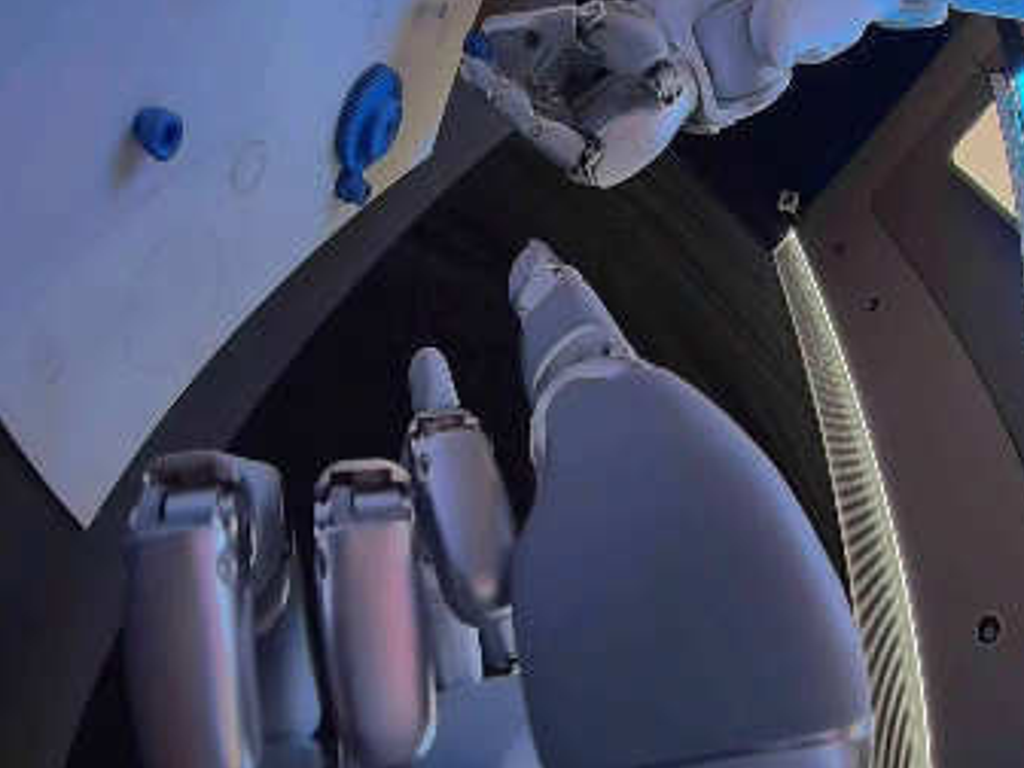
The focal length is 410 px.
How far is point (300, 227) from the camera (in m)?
0.231
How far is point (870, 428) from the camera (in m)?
1.734
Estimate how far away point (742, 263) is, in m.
2.230
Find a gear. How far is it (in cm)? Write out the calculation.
Location: (370, 117)
Endpoints: (335, 195), (392, 71)
Span in the image = √((392 − 335)² + (195 − 71)²) = 136 px
True span ≈ 7.8 cm
Distance from the camera = focal length × true span ÷ span in the image = 410 × 7.8 ÷ 136 = 23.5 cm
